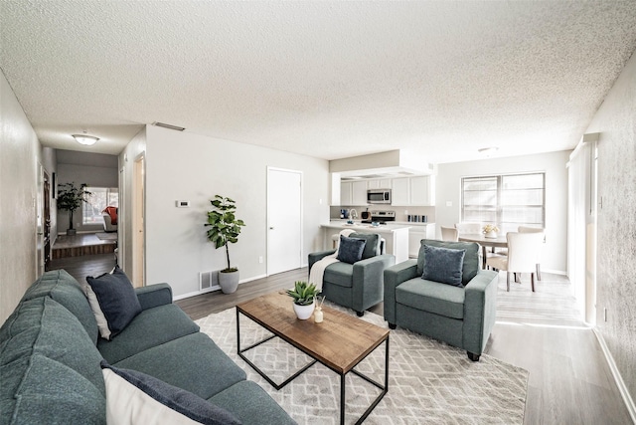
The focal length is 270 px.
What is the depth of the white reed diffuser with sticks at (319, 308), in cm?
212.5
